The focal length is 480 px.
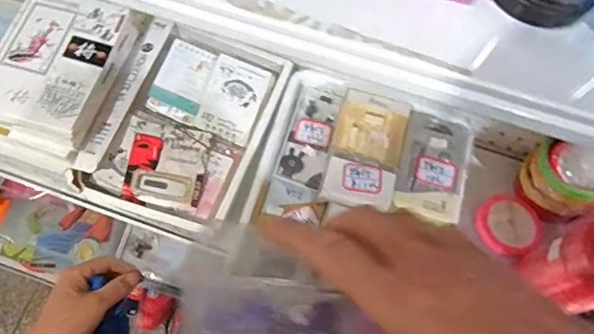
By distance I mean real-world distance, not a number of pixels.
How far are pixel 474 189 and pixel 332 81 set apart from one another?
244 mm

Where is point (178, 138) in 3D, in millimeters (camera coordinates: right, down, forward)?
(-157, -37, 614)

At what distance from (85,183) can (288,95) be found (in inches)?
11.90

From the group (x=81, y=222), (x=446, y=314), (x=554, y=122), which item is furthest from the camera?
(x=81, y=222)

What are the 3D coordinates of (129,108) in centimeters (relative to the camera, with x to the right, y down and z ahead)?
(-22.3, -7.8, 61.6)

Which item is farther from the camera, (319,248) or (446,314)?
(319,248)

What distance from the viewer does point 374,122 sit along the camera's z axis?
67.6 cm

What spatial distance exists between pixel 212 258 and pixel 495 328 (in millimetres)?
436

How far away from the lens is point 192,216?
0.59 meters

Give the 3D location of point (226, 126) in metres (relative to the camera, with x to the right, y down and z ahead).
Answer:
(-0.097, -0.053, 0.642)

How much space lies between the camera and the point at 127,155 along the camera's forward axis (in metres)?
0.60

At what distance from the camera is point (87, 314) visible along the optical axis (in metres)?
0.43

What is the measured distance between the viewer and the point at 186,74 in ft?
2.13

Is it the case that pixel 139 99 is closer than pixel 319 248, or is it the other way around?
pixel 319 248

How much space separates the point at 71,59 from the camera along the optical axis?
1.843 ft

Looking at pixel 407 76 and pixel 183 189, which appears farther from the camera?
pixel 183 189

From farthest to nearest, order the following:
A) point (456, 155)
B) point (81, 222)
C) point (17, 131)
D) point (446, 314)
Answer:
point (81, 222), point (456, 155), point (17, 131), point (446, 314)

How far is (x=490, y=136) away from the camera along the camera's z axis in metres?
0.75

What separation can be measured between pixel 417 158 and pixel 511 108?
1.246 feet

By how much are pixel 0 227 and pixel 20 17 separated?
0.46m

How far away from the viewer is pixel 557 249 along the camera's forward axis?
23.84 inches

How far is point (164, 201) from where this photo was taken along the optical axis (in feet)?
1.91

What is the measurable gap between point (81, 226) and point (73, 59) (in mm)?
422
